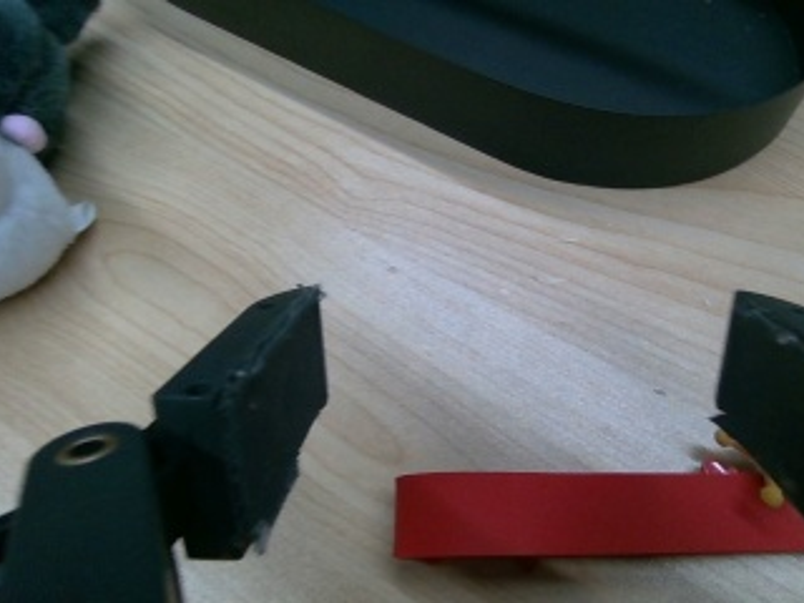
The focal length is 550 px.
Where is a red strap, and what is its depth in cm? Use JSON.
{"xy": [468, 513], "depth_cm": 11.2}
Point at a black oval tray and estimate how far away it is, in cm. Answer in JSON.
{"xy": [616, 94], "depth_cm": 19.2}
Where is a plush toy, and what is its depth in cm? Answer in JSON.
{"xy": [13, 222], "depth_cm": 12.6}
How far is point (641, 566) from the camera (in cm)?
11.9
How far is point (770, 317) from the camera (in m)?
0.083
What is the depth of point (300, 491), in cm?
12.4
